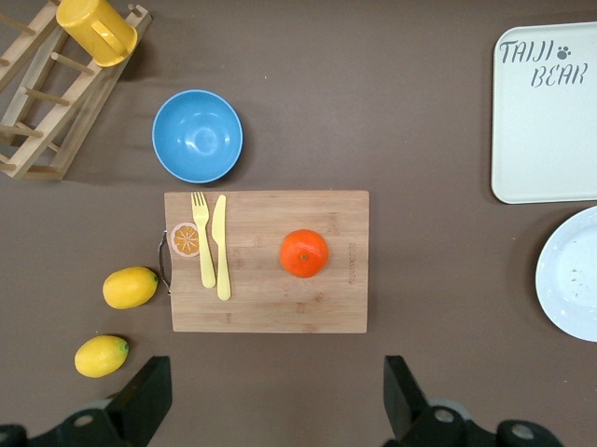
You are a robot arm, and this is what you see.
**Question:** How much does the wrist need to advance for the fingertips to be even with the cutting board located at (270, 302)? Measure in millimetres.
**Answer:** 428 millimetres.

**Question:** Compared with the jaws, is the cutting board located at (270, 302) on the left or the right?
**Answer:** Left.

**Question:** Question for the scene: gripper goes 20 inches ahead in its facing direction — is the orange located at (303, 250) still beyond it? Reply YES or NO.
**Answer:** NO.

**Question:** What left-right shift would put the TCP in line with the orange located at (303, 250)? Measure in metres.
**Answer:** 0.013 metres to the right.

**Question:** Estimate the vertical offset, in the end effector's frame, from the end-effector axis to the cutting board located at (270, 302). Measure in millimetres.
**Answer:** 100 millimetres down.

